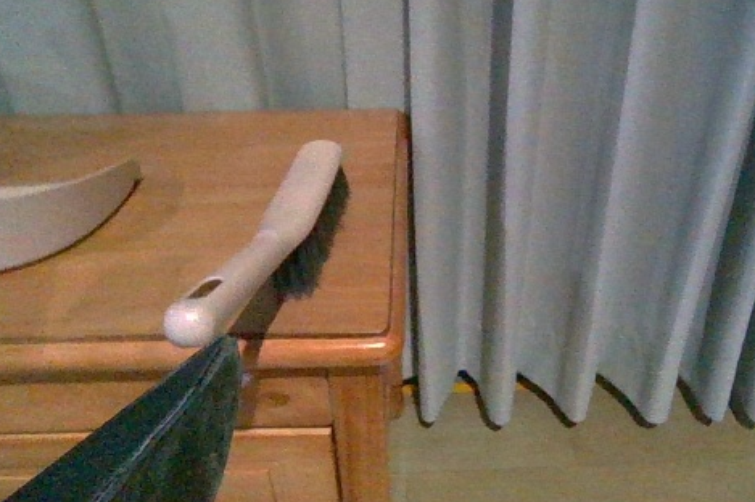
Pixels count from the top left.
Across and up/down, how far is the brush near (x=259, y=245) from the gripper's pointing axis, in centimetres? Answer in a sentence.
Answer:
Move the gripper 12.1 cm left and 13.9 cm down.
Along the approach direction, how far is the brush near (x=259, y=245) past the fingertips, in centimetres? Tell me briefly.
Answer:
Something like 25.1 cm.
